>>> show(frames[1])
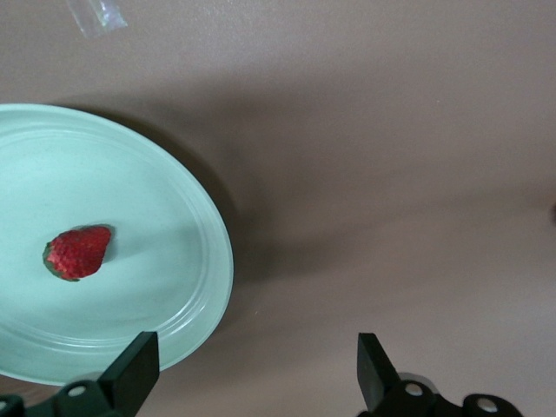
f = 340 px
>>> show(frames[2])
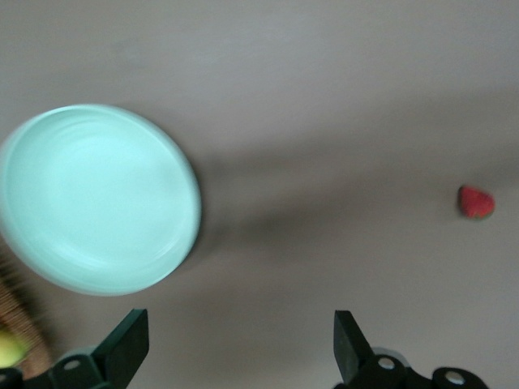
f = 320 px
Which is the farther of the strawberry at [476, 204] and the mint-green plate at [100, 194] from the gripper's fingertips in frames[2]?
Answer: the strawberry
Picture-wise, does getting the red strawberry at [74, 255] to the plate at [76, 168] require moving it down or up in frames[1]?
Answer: up
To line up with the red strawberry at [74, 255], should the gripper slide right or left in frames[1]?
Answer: left
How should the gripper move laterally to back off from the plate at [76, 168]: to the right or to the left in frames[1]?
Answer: right
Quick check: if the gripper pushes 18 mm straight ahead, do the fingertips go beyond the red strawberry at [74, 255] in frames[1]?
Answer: no
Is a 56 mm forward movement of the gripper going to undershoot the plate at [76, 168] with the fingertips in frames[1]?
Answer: no
